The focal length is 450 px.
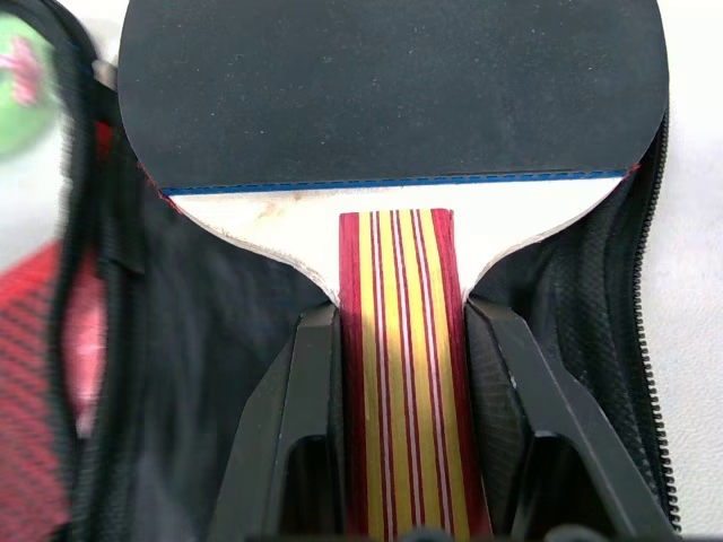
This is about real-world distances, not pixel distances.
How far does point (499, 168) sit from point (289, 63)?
61 millimetres

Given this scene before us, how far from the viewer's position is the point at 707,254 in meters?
0.117

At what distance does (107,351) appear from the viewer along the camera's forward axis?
0.406ft

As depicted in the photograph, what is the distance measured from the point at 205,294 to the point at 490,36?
0.340 ft

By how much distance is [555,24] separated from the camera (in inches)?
4.62

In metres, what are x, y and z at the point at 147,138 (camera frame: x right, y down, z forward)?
(-0.053, -0.034, 0.113)

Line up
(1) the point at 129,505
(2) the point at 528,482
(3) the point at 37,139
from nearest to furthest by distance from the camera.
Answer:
(2) the point at 528,482 < (1) the point at 129,505 < (3) the point at 37,139

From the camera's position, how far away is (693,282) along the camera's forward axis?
0.115 meters

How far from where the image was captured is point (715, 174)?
4.90 inches

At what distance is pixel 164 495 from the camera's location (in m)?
0.108

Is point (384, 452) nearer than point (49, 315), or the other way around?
point (384, 452)

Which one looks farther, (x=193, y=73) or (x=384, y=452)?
(x=193, y=73)

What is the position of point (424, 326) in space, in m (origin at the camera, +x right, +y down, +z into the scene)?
(0.013, 0.011, 0.084)

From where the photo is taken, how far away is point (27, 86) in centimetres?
17.7

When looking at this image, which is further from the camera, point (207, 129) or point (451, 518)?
point (207, 129)

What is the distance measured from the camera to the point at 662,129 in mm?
121

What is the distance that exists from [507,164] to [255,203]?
6.1cm

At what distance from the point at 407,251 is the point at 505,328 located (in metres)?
0.028

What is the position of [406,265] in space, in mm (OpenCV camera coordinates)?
(10, -1, 92)

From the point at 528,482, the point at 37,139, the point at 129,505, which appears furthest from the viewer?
the point at 37,139

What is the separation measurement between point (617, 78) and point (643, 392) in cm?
7.9

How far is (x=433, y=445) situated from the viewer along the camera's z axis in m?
0.076

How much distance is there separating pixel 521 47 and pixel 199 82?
0.279ft
